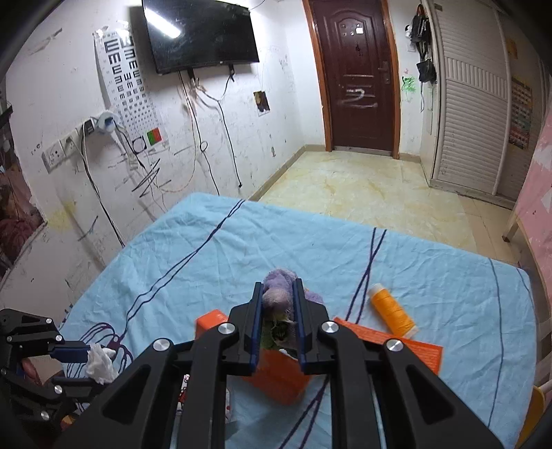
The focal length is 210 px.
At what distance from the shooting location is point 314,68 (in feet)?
5.86

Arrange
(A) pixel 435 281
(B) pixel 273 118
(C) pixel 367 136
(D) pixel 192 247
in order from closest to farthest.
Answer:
(A) pixel 435 281 → (D) pixel 192 247 → (B) pixel 273 118 → (C) pixel 367 136

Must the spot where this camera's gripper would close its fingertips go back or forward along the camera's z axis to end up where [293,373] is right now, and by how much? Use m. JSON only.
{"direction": "back", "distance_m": 0.022}

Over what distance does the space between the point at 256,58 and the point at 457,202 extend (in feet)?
6.72

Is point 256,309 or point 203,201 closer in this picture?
point 256,309

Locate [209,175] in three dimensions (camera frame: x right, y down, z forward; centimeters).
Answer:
(-41.9, -37.2, 123.6)

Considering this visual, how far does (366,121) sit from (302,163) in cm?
92.6

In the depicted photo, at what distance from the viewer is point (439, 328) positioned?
5.18 inches

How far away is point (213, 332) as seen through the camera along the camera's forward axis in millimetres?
73

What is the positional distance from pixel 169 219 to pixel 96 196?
673mm

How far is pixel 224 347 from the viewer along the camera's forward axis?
6.8cm

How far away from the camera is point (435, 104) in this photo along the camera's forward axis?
1.12 meters

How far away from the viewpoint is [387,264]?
0.643 ft

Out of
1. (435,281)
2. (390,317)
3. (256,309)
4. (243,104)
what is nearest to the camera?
(256,309)

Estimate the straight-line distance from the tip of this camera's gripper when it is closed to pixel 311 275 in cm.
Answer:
8.3

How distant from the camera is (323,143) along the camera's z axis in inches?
95.76

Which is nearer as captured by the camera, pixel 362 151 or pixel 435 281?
pixel 435 281

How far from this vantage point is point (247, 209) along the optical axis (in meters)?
0.31

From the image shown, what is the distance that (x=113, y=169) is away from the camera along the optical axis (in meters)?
0.68

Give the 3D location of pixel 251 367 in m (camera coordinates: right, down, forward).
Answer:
(-0.009, 0.046, 0.063)

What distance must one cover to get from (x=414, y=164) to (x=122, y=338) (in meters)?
2.63

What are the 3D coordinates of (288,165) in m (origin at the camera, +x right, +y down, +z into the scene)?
(0.124, -0.758, 2.201)

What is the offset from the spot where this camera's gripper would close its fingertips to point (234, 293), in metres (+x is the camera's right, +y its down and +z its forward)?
(-0.043, 0.021, 0.074)

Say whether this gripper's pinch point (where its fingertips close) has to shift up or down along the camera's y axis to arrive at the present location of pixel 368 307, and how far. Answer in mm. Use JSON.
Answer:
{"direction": "down", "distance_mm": 27}

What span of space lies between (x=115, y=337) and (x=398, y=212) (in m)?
1.67

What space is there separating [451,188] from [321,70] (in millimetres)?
1808

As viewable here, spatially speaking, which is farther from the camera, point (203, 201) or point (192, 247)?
point (203, 201)
